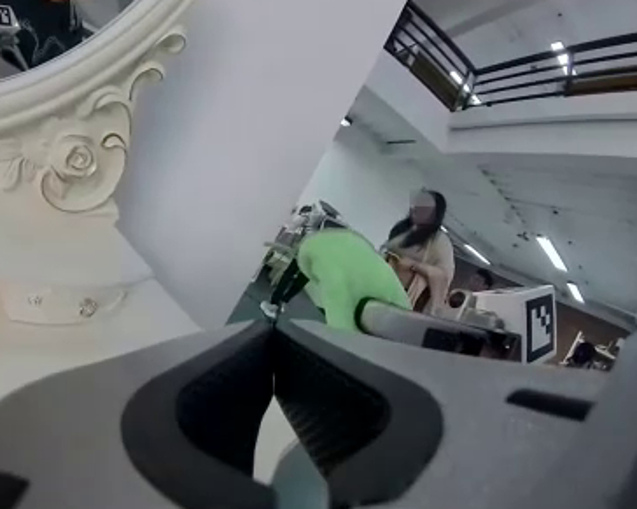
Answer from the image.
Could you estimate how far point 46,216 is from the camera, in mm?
237mm

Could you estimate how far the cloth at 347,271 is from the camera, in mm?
214mm

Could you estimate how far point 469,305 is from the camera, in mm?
253mm

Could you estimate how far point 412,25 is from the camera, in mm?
2378mm

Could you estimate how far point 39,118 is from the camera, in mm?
167mm

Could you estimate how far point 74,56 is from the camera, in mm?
164mm

